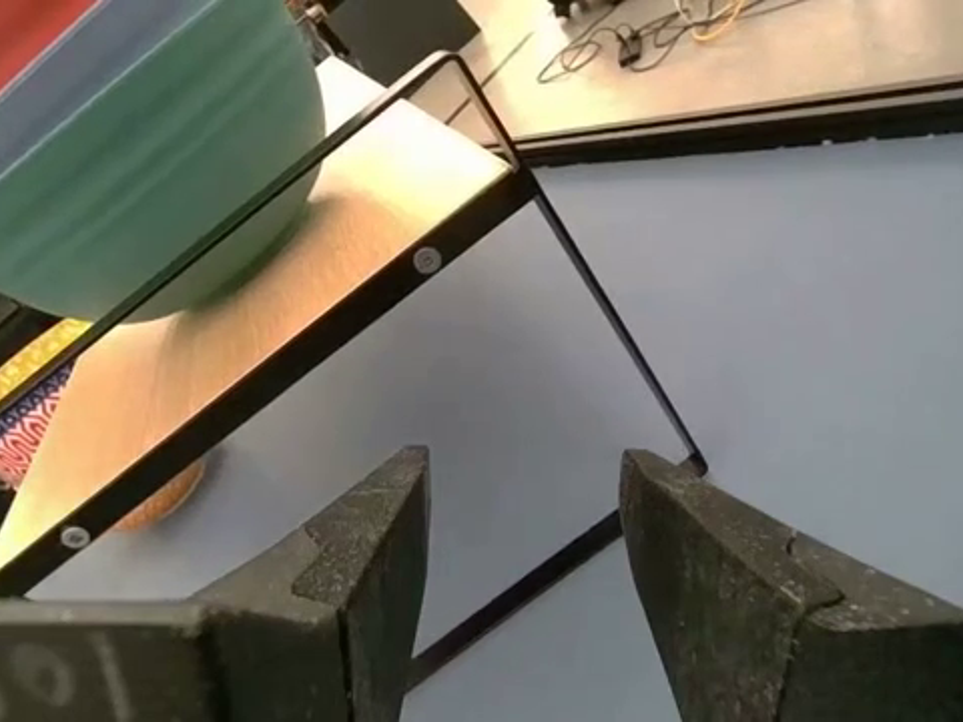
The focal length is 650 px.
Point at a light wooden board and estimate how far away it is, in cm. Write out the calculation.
Position in the image: (408, 171)
Endpoints: (30, 468), (457, 134)
Size in pixels = √((457 − 30)² + (468 − 134)²) = 542 px
True size ≈ 20.4 cm
Depth = focal length × true size / size in pixels = 650 × 20.4 / 542 = 24.5 cm
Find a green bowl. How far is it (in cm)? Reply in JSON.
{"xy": [203, 121], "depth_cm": 19.2}
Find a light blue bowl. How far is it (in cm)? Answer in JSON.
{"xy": [105, 47], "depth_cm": 17.3}
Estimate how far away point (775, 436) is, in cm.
25.9
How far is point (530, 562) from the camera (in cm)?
27.9
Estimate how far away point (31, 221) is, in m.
0.178
